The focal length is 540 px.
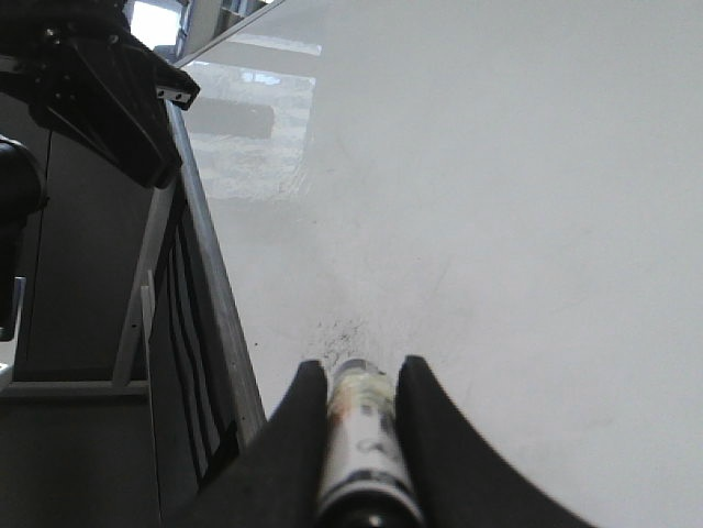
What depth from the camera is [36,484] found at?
111.9cm

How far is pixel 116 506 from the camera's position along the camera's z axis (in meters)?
1.129

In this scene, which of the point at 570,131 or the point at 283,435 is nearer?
the point at 283,435

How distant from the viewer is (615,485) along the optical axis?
254mm

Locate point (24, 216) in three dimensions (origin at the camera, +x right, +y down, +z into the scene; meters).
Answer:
(-0.262, -0.028, 0.429)

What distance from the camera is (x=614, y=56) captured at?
400 mm

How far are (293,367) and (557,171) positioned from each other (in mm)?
230

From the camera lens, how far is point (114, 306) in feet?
3.801

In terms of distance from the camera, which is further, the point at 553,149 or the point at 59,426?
the point at 59,426

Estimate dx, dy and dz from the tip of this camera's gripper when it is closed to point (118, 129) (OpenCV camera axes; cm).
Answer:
(-11.6, -9.1, 14.5)

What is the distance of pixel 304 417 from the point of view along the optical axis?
8.7 cm

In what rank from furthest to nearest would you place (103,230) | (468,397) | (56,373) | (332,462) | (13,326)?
(56,373) > (103,230) > (13,326) > (468,397) > (332,462)

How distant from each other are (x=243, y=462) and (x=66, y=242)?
1.104 metres

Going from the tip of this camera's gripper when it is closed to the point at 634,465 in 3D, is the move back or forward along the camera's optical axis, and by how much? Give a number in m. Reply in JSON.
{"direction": "forward", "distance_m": 0.138}

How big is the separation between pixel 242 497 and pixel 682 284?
29.7 centimetres

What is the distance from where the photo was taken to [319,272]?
0.429 m

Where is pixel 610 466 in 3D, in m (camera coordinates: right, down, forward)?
(0.122, 0.103, 0.259)

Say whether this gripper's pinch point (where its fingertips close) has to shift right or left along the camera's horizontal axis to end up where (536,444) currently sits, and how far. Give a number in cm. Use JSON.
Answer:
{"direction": "right", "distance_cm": 9.3}

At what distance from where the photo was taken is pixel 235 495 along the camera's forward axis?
0.067 meters

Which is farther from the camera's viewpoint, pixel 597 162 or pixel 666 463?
pixel 597 162

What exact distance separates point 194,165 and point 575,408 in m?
0.487

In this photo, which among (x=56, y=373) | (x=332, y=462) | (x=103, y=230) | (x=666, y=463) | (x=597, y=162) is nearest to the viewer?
(x=332, y=462)

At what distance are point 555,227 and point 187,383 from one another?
0.475 meters

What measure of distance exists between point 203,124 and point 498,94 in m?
0.388

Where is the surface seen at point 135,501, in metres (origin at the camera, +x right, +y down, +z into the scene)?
(-0.466, 0.527, 1.148)

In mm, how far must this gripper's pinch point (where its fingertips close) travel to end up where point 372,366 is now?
208

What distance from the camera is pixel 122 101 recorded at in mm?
260
